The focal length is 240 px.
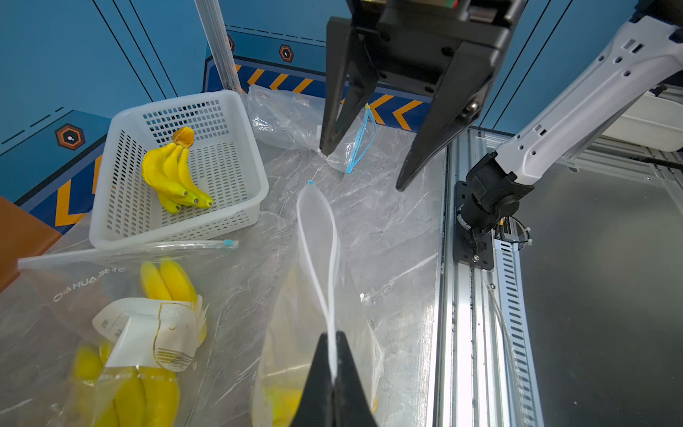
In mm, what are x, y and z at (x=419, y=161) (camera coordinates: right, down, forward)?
(53, -28, 148)

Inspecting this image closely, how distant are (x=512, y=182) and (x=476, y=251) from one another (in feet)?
0.496

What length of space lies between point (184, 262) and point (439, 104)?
474mm

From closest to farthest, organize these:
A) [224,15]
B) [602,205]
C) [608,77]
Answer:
[608,77], [602,205], [224,15]

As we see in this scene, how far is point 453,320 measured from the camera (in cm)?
39.9

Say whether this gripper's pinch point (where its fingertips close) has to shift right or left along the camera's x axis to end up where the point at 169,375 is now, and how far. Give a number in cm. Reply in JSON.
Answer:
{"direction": "left", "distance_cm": 18.8}

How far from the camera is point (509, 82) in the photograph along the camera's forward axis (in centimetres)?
57.3

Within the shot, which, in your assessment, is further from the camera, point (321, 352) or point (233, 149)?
point (233, 149)

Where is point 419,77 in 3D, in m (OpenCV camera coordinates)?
(0.061, -0.089, 0.172)

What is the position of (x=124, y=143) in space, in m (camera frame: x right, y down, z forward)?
(-0.436, -0.127, 0.497)

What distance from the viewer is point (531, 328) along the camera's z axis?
394 millimetres

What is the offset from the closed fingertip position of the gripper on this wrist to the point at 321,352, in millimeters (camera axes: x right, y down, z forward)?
(-5, -5, -15)

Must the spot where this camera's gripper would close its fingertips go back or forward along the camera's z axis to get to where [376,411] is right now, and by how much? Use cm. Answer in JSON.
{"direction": "back", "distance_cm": 3.6}

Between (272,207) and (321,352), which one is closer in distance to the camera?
(321,352)

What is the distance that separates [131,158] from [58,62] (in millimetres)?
179

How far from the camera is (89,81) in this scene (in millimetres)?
475

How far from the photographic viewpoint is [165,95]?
24.91 inches

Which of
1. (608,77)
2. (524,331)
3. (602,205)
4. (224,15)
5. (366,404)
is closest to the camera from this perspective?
(366,404)

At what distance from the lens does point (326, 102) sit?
16.9 cm

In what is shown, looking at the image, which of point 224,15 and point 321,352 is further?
point 224,15

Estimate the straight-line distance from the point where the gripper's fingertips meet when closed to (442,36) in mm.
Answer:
153

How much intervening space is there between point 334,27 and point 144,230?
484mm

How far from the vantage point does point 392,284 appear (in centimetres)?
42.9

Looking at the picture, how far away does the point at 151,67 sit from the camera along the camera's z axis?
1.905 ft

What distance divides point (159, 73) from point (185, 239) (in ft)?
1.492

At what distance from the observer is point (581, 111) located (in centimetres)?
29.4

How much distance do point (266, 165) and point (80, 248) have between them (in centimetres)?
38.1
